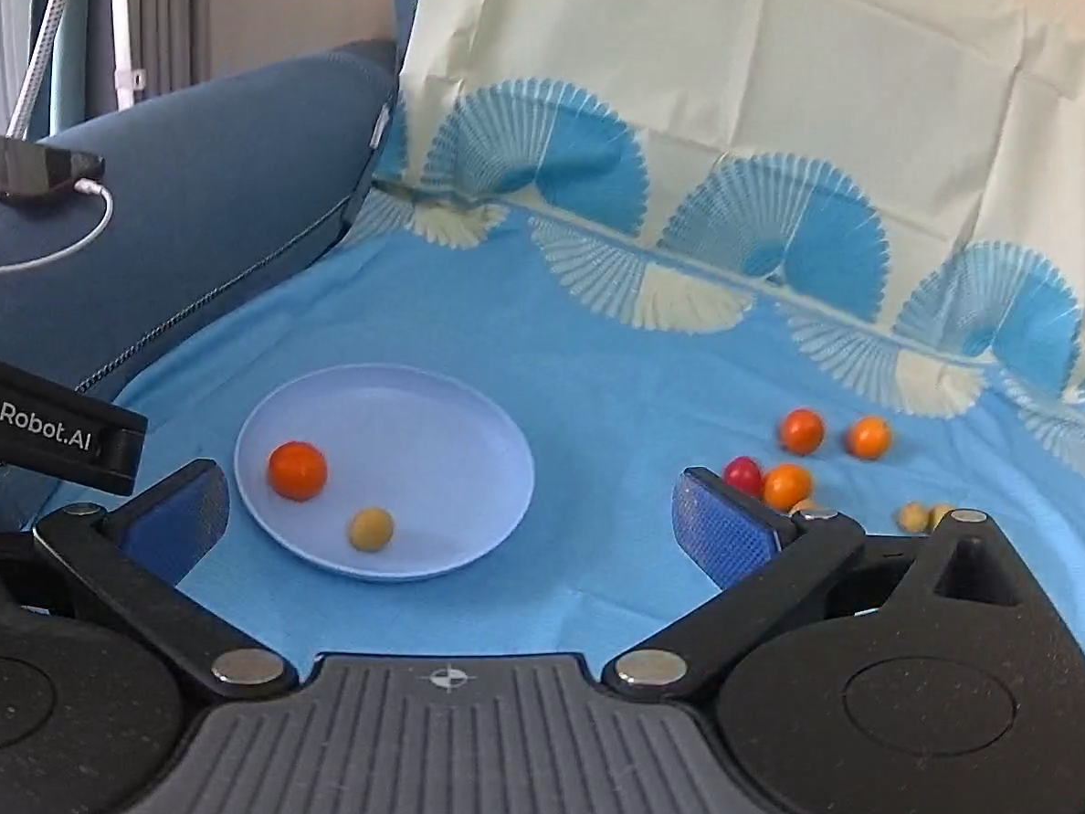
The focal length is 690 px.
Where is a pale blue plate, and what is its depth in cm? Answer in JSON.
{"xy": [415, 444], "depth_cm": 46.8}
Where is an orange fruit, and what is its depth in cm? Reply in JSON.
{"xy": [293, 469], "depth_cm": 40.8}
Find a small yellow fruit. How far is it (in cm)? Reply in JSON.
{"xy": [369, 531], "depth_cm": 38.5}
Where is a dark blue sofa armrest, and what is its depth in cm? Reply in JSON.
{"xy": [237, 180], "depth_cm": 56.2}
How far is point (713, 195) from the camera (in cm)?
69.6
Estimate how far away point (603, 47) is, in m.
0.69
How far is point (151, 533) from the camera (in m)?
0.10
